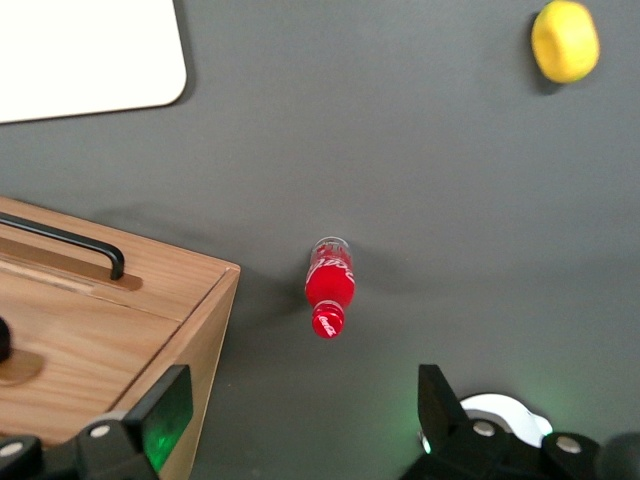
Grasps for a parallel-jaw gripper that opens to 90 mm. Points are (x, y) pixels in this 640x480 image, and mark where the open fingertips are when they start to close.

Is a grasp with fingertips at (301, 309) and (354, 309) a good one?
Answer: Yes

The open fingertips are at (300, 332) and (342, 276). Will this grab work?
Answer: Yes

